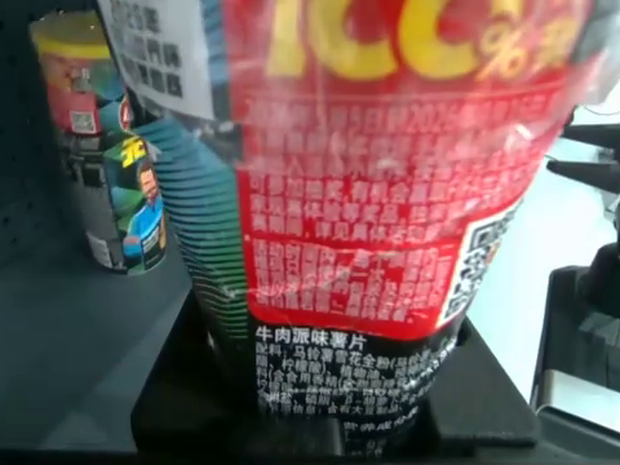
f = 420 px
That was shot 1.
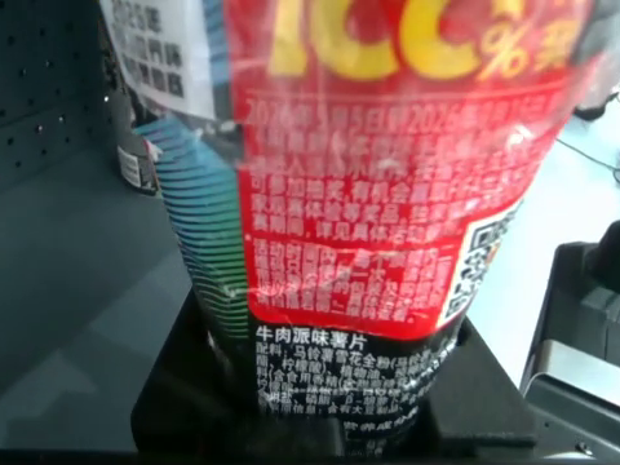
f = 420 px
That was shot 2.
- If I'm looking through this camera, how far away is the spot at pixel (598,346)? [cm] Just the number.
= 44.5
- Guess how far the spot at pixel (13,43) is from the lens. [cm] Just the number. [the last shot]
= 26.1
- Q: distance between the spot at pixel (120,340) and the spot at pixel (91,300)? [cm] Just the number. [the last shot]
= 3.8
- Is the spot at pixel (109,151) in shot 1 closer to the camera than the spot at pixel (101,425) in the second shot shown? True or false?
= false
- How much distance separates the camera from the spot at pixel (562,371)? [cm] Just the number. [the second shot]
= 42.0
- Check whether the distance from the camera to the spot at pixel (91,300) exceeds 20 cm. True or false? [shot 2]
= true
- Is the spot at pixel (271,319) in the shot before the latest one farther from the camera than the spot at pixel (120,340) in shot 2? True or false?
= false
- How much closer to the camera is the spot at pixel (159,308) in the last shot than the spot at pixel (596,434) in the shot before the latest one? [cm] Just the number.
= 12.2
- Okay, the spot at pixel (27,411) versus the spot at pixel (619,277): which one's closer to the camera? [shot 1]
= spot at pixel (27,411)
